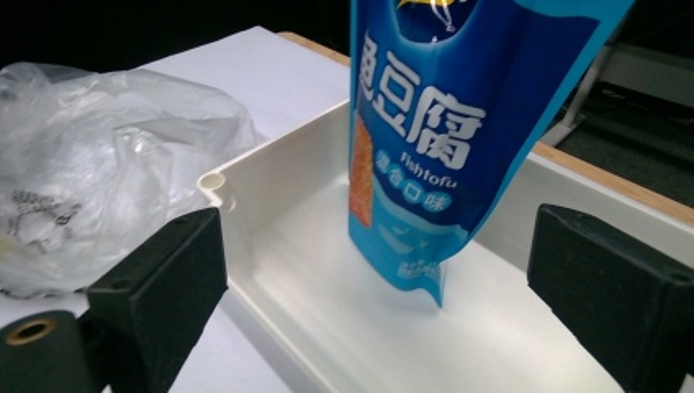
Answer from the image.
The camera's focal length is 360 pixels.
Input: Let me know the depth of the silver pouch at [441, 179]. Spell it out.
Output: not in the image
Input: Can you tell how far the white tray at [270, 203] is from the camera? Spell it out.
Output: three hundred nine millimetres
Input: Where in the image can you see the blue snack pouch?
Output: [446, 140]
